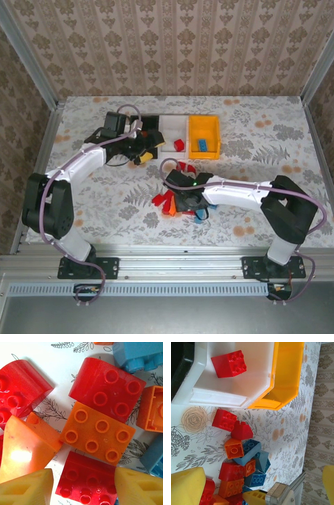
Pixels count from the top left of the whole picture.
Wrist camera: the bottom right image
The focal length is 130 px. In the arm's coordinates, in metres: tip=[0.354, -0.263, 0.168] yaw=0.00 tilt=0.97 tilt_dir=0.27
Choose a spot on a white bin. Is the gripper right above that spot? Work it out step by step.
White bin: at (219, 396)
Spot straight below the gripper: (173, 435)
Error right in the image ≈ 0.049 m
Error up in the image ≈ 0.052 m
Image right, in the arm's axes = (cos(yaw), sin(yaw)) = (cos(0.00), sin(0.00)) = (1.000, 0.000)
Image up, in the arm's axes = (-sin(yaw), cos(yaw)) = (0.000, 1.000)
Move = error right * image right + error up * image up = 0.049 * (1.000, 0.000) + 0.052 * (0.000, 1.000) = (0.049, 0.052) m
Goal = tip + move = (0.354, -0.263) + (0.049, 0.052) = (0.403, -0.211) m
Length of the move = sqrt(0.049^2 + 0.052^2) = 0.071 m
Lined up (within 0.02 m)? 0.071 >= 0.02, so no
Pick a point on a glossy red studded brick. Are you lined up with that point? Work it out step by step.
Glossy red studded brick: at (229, 363)
Spot straight below the gripper: (173, 435)
Error right in the image ≈ 0.071 m
Error up in the image ≈ 0.097 m
Image right, in the arm's axes = (cos(yaw), sin(yaw)) = (cos(0.00), sin(0.00)) = (1.000, 0.000)
Image up, in the arm's axes = (-sin(yaw), cos(yaw)) = (0.000, 1.000)
Move = error right * image right + error up * image up = 0.071 * (1.000, 0.000) + 0.097 * (0.000, 1.000) = (0.071, 0.097) m
Goal = tip + move = (0.354, -0.263) + (0.071, 0.097) = (0.425, -0.166) m
Length of the move = sqrt(0.071^2 + 0.097^2) = 0.120 m
Lined up (within 0.02 m)? 0.120 >= 0.02, so no
